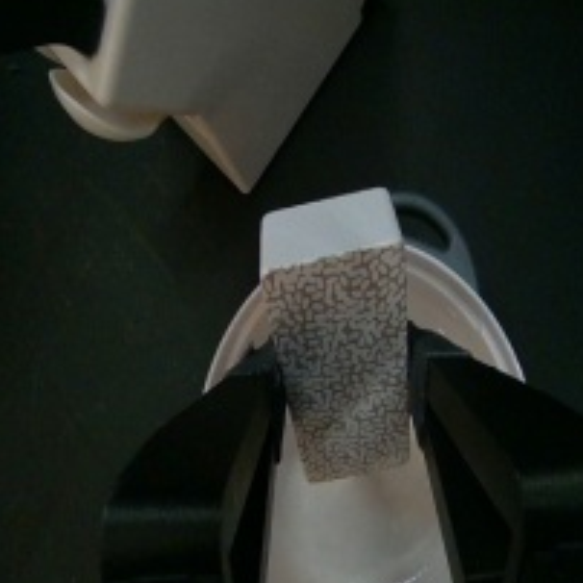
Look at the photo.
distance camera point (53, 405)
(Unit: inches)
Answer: It's roughly 9.2 inches from the lens.
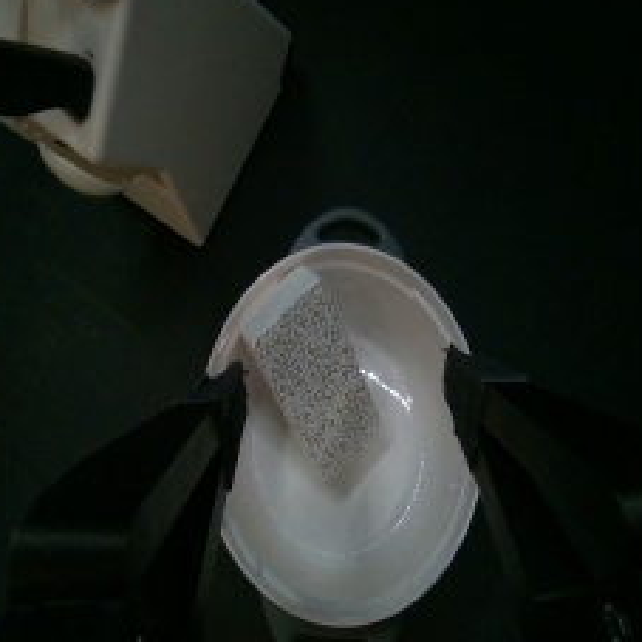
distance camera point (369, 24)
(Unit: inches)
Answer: It's roughly 11.4 inches from the lens.
